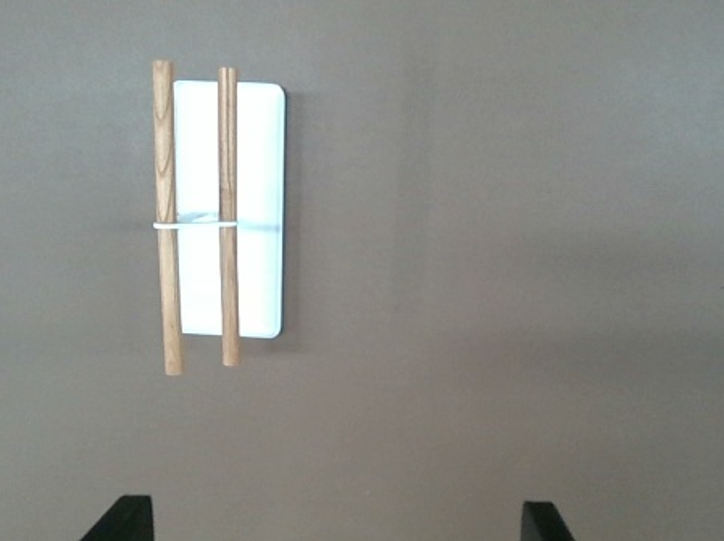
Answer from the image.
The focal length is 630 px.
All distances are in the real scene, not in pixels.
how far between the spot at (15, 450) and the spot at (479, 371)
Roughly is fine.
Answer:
501mm
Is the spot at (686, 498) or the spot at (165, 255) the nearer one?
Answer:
It looks like the spot at (165, 255) is nearer.
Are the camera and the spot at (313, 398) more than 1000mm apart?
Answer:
No
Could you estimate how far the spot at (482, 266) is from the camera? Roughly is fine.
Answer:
It's about 601mm away.
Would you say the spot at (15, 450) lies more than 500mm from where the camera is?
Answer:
Yes
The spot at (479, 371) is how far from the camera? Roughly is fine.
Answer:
617mm from the camera.
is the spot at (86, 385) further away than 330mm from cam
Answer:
Yes
